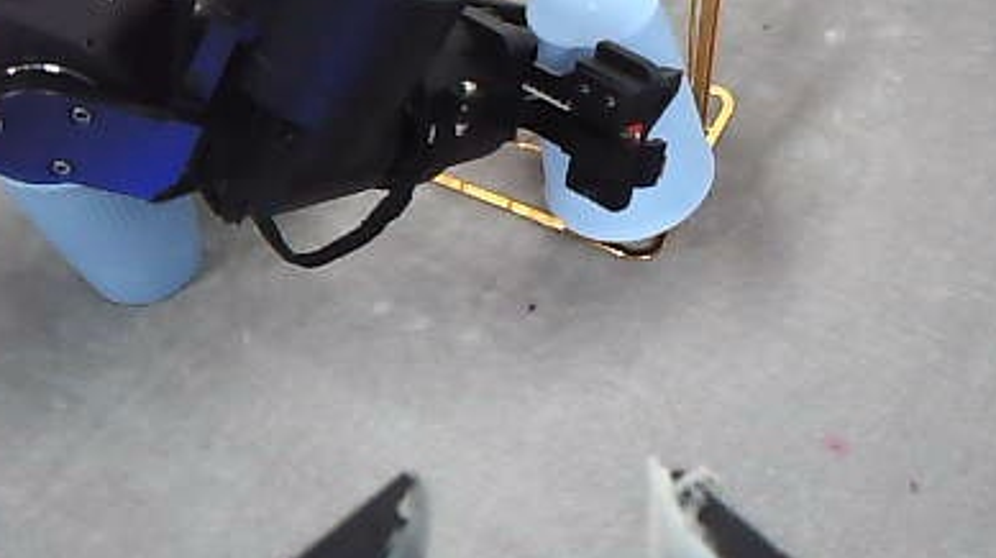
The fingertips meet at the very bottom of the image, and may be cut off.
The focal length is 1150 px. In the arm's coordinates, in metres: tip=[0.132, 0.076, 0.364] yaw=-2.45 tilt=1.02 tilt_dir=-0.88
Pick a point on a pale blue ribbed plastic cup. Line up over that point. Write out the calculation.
Pale blue ribbed plastic cup: pixel (592, 1)
Where the gripper would land: below the image
Gap right in the image ≈ 0.014 m
Gap up in the image ≈ 0.318 m
Image right, in the arm's axes = (cos(yaw), sin(yaw)) = (cos(-2.45), sin(-2.45)) = (-0.770, -0.638)
Image up, in the arm's axes = (-sin(yaw), cos(yaw)) = (0.638, -0.770)
Move = gap right × image right + gap up × image up = 0.014 × (-0.770, -0.638) + 0.318 × (0.638, -0.770) = (0.192, -0.254) m
Goal = tip + move = (0.132, 0.076) + (0.192, -0.254) = (0.324, -0.178) m
Length of the move = √(0.192² + (-0.254)²) = 0.318 m
Already lined up (within 0.02 m)? 0.318 ≥ 0.02, so no
